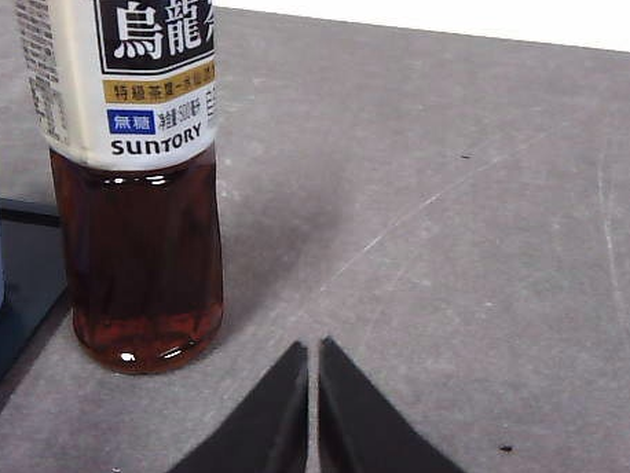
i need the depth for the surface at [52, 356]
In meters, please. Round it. 0.26 m
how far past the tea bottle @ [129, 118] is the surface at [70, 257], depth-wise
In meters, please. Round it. 0.04 m
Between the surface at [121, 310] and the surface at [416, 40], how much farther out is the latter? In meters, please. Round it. 0.40 m
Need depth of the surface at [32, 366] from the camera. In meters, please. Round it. 0.26 m
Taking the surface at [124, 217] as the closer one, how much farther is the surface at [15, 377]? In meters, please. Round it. 0.04 m
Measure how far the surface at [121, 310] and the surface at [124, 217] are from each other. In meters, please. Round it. 0.04 m
